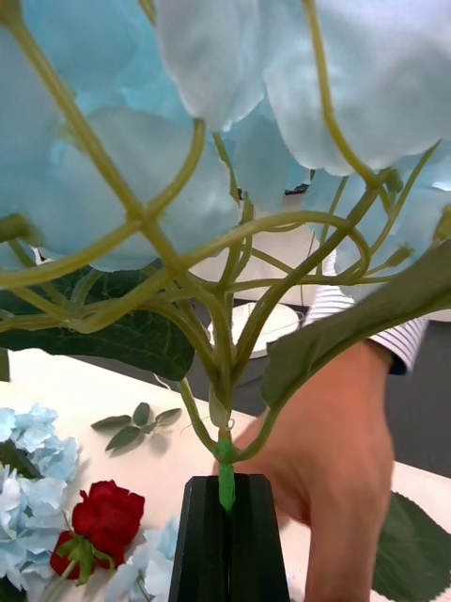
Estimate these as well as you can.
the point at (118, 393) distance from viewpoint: 680 millimeters
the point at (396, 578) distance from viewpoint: 327 millimeters
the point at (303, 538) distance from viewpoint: 384 millimeters
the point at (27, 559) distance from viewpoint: 372 millimeters
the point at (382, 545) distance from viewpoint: 343 millimeters
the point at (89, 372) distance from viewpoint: 765 millimeters
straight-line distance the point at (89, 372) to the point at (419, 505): 617 millimeters
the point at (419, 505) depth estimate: 386 millimeters
